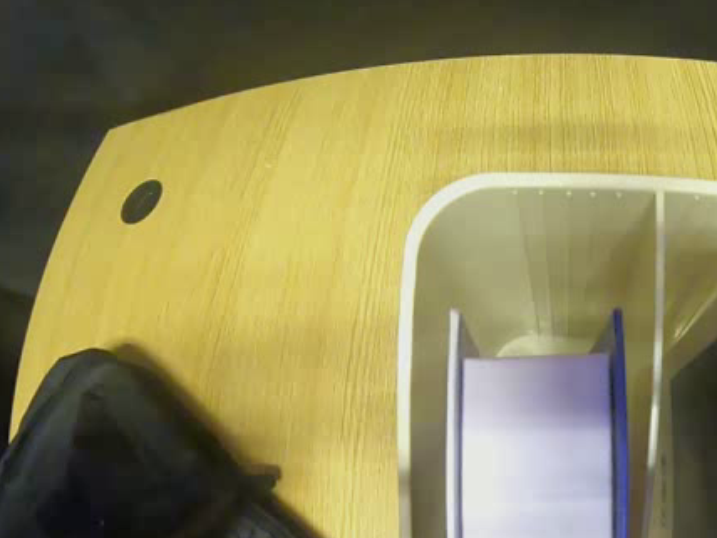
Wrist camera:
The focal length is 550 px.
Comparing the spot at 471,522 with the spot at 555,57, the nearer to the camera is the spot at 471,522.
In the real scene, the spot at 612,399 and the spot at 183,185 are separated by 0.528 m, point to point.
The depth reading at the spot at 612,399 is 0.107 m.
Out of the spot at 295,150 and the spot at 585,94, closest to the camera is the spot at 585,94.
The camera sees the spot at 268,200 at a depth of 0.485 m.
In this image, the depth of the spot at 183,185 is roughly 0.553 m.
